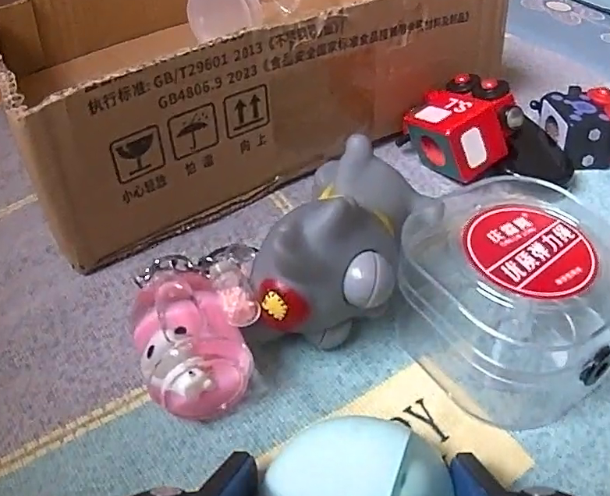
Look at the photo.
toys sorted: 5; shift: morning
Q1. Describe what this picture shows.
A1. Several small toys, a clear plastic container and an open cardboard box sit on a patterned fabric surface, with the tips of a gripper at the bottom edge.

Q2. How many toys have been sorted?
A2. 5 toys

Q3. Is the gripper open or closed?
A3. The gripper's jaws are apart, so it looks open.

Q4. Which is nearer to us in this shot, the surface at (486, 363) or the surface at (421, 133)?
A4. the surface at (486, 363)

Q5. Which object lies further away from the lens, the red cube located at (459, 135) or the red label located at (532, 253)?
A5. the red cube

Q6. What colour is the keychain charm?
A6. The keychain charm is pink.

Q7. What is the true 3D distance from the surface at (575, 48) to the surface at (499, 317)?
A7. 71.7 cm

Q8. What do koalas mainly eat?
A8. Koalas mainly eat eucalyptus leaves.

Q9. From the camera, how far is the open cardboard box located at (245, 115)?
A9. 23.4 cm

